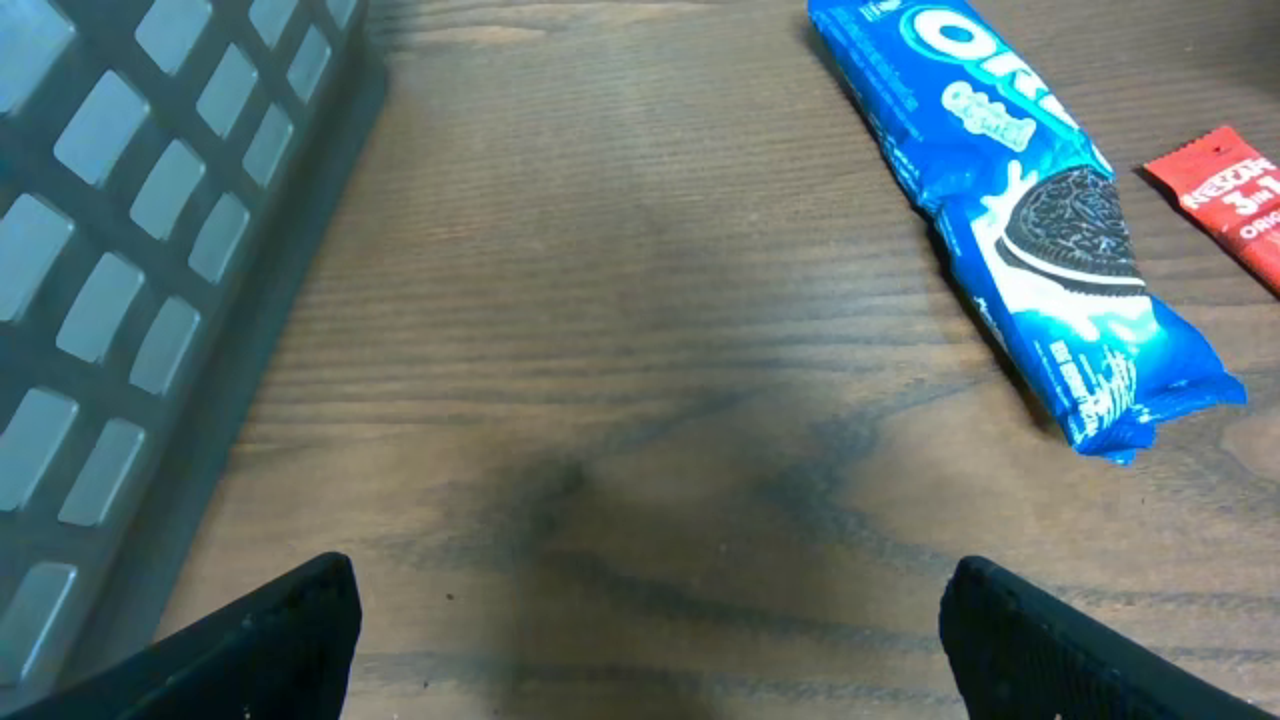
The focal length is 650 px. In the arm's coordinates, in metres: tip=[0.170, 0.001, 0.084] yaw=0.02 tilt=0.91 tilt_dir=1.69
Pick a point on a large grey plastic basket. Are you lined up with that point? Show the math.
Large grey plastic basket: at (189, 107)
Spot straight below the gripper: (682, 628)
Gap right in the image ~ -0.122 m
Gap up in the image ~ 0.121 m
Image right, in the arm's axes = (cos(yaw), sin(yaw)) = (cos(0.02), sin(0.02)) = (1.000, 0.020)
Image up, in the arm's axes = (-sin(yaw), cos(yaw)) = (-0.020, 1.000)
Move = gap right * image right + gap up * image up = -0.122 * (1.000, 0.020) + 0.121 * (-0.020, 1.000) = (-0.124, 0.119) m
Target = tip + move = (0.170, 0.001) + (-0.124, 0.119) = (0.046, 0.120) m
Distance to move = sqrt((-0.124)**2 + 0.119**2) = 0.172 m
Lined up (within 0.02 m)? 0.172 >= 0.02, so no
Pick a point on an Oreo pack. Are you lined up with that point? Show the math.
Oreo pack: at (1003, 171)
Spot straight below the gripper: (682, 628)
Gap right in the image ~ 0.102 m
Gap up in the image ~ 0.125 m
Image right, in the arm's axes = (cos(yaw), sin(yaw)) = (cos(0.02), sin(0.02)) = (1.000, 0.020)
Image up, in the arm's axes = (-sin(yaw), cos(yaw)) = (-0.020, 1.000)
Move = gap right * image right + gap up * image up = 0.102 * (1.000, 0.020) + 0.125 * (-0.020, 1.000) = (0.099, 0.127) m
Target = tip + move = (0.170, 0.001) + (0.099, 0.127) = (0.269, 0.128) m
Distance to move = sqrt(0.099**2 + 0.127**2) = 0.161 m
Lined up (within 0.02 m)? 0.161 >= 0.02, so no
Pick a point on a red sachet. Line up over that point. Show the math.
Red sachet: at (1221, 177)
Spot straight below the gripper: (682, 628)
Gap right in the image ~ 0.178 m
Gap up in the image ~ 0.132 m
Image right, in the arm's axes = (cos(yaw), sin(yaw)) = (cos(0.02), sin(0.02)) = (1.000, 0.020)
Image up, in the arm's axes = (-sin(yaw), cos(yaw)) = (-0.020, 1.000)
Move = gap right * image right + gap up * image up = 0.178 * (1.000, 0.020) + 0.132 * (-0.020, 1.000) = (0.175, 0.136) m
Target = tip + move = (0.170, 0.001) + (0.175, 0.136) = (0.345, 0.137) m
Distance to move = sqrt(0.175**2 + 0.136**2) = 0.222 m
Lined up already (within 0.02 m)? 0.222 >= 0.02, so no
